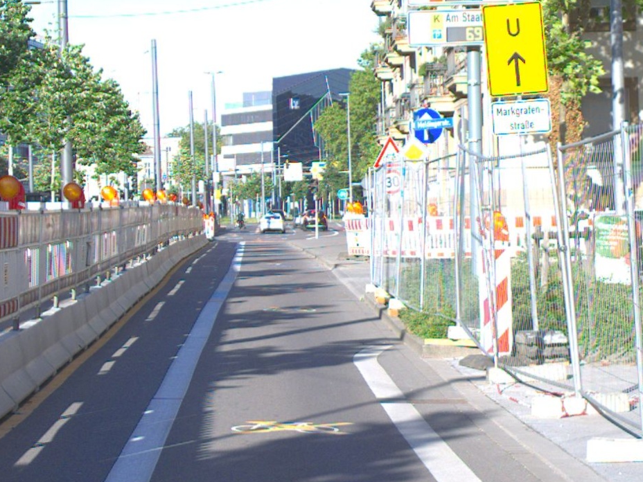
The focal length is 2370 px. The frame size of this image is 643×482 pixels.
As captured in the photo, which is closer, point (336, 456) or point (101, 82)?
point (336, 456)

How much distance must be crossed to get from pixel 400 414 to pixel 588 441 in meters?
2.76

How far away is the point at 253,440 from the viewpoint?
16642 mm

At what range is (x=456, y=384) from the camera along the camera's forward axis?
2235 cm

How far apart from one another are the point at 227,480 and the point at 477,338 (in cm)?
1086

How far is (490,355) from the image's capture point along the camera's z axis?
80.9 feet

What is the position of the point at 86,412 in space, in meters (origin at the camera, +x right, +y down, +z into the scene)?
(-1.90, 1.38, 19.17)

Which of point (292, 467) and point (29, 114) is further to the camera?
point (29, 114)

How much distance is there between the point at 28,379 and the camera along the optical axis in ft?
61.6

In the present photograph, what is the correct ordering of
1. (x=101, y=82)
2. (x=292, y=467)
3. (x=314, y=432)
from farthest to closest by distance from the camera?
(x=101, y=82), (x=314, y=432), (x=292, y=467)

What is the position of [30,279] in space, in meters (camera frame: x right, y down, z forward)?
(-2.44, 0.32, 19.82)

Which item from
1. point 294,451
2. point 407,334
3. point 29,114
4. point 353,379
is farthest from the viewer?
point 29,114

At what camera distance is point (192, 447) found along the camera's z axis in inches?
632

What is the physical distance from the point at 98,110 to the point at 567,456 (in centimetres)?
4586

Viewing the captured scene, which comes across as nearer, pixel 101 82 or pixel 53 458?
pixel 53 458

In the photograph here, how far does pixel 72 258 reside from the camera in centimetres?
2415

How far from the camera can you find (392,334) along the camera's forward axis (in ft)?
100

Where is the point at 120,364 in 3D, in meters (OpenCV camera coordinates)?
(-2.09, 1.28, 24.64)

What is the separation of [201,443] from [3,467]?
2.01 m

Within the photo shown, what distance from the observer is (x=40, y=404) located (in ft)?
61.0

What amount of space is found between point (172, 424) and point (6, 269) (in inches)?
68.8

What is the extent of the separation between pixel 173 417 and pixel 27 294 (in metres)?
1.88

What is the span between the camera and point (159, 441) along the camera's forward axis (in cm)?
1657
